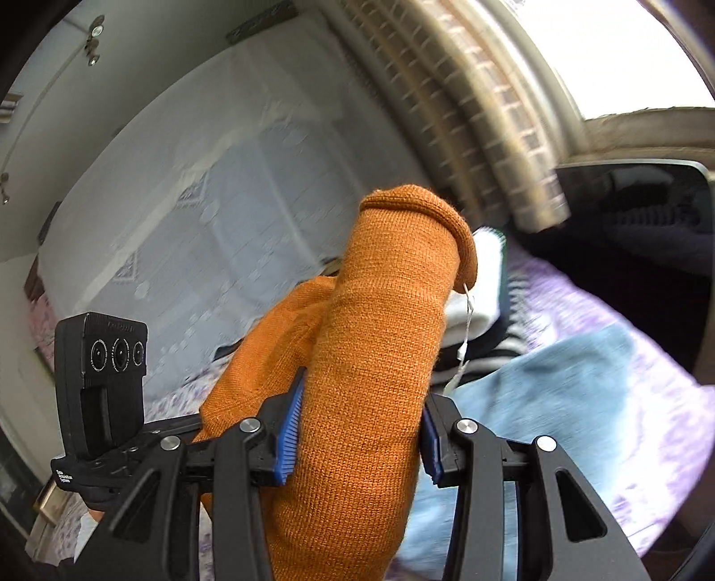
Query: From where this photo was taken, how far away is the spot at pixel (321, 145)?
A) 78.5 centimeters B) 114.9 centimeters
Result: A)
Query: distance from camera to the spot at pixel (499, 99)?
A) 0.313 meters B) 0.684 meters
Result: A)
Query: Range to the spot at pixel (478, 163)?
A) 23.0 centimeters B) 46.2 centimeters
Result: B)
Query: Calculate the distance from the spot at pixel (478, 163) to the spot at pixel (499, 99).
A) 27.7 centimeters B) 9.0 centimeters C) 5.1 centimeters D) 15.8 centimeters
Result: D)
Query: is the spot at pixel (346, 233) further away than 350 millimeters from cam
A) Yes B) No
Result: A)
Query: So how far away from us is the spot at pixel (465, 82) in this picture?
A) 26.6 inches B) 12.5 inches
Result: B)
